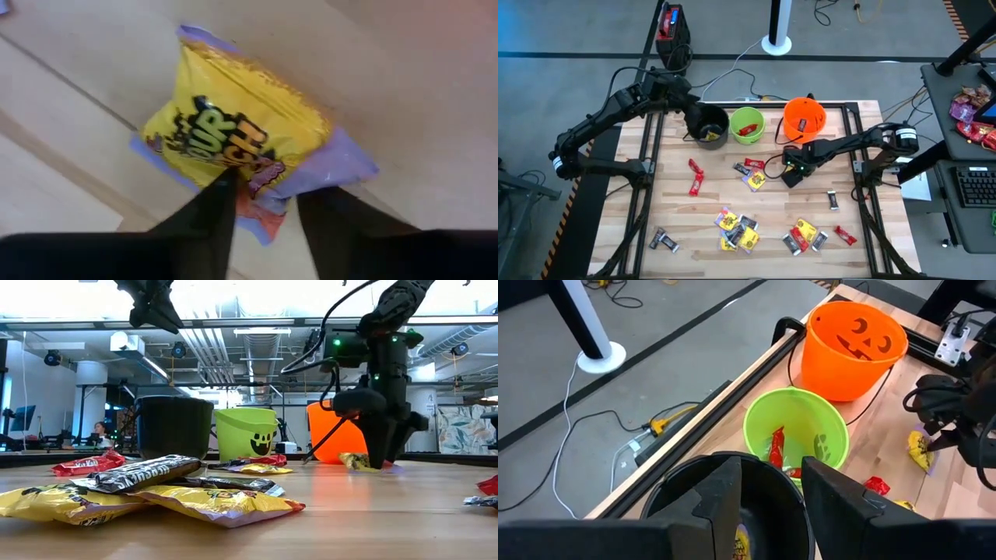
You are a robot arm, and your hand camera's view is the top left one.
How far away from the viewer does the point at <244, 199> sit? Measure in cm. It's about 9.5 cm away.
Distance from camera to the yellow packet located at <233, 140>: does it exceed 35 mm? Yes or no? Yes
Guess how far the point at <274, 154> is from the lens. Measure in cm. 7.9 cm from the camera.
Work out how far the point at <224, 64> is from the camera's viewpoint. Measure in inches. 2.9 in from the camera.
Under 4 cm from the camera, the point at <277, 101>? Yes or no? No
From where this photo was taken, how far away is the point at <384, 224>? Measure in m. Looks like 0.061 m.
